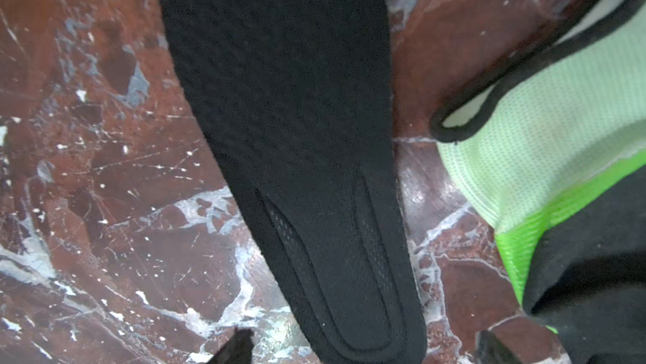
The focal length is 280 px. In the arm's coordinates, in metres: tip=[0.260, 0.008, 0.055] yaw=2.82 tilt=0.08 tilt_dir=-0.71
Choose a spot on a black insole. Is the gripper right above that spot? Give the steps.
Black insole: pixel (290, 144)
Going straight down, the gripper lands at: (368, 263)
Gap right in the image ≈ -0.033 m
Gap up in the image ≈ 0.050 m
Image right, in the arm's axes = (cos(yaw), sin(yaw)) = (cos(2.82), sin(2.82)) = (-0.949, 0.316)
Image up, in the arm's axes = (-sin(yaw), cos(yaw)) = (-0.316, -0.949)
Move = gap right × image right + gap up × image up = -0.033 × (-0.949, 0.316) + 0.050 × (-0.316, -0.949) = (0.016, -0.058) m
Target = tip + move = (0.260, 0.008) + (0.016, -0.058) = (0.276, -0.050) m
Length of the move = √(0.016² + (-0.058)²) = 0.060 m
Lined up (within 0.02 m)? 0.060 ≥ 0.02, so no
